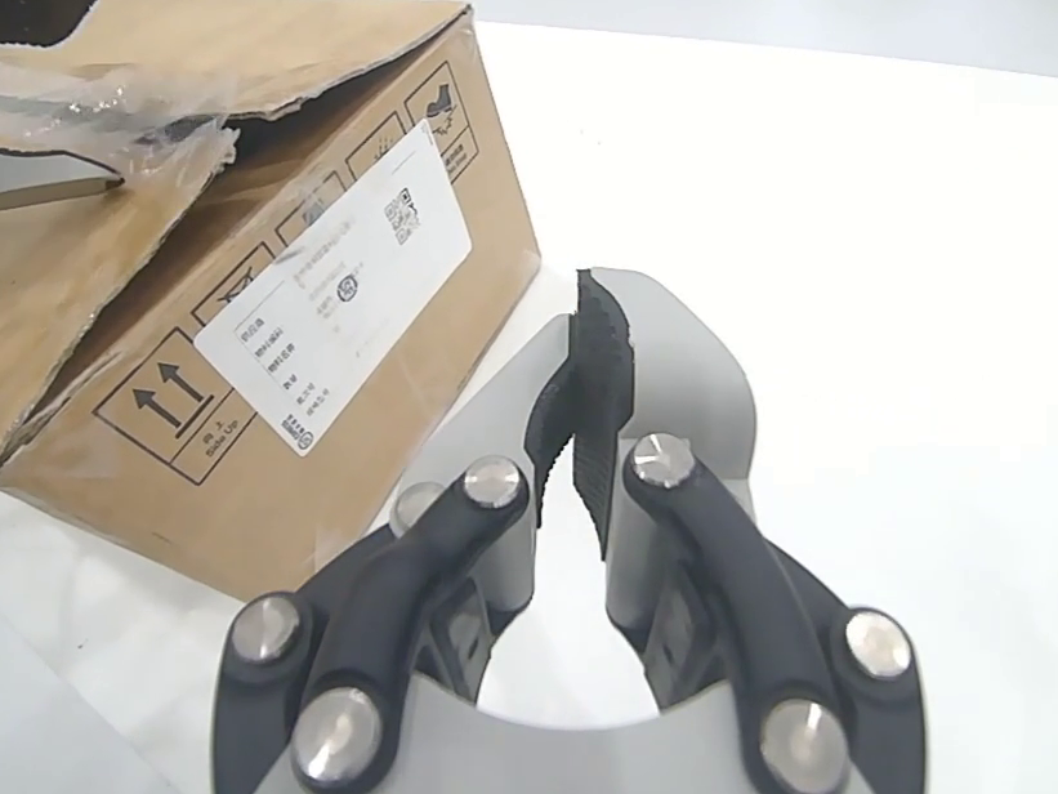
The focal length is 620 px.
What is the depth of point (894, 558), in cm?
25.6
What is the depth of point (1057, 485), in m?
0.26
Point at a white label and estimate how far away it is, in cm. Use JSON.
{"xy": [340, 270], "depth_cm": 24.4}
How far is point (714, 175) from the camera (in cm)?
41.8
